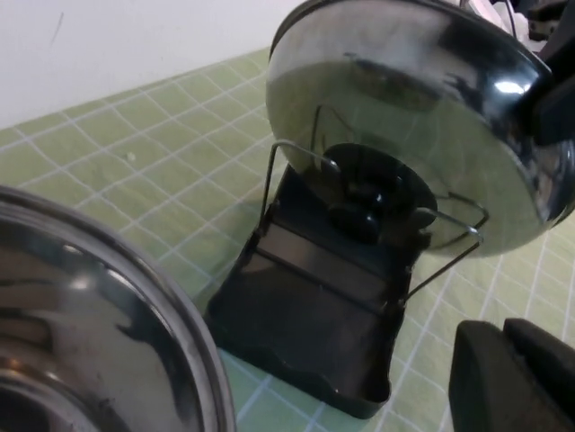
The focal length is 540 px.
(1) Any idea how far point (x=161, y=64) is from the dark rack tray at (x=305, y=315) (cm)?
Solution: Around 35.9 centimetres.
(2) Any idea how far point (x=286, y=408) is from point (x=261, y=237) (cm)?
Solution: Around 16.5 centimetres.
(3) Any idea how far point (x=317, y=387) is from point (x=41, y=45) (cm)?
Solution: Around 36.5 centimetres.
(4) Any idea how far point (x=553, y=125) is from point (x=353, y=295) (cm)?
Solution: Around 25.5 centimetres.
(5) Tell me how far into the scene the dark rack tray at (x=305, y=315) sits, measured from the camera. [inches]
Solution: 17.7 inches.
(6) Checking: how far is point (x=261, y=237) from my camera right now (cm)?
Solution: I'd estimate 50.5 centimetres.
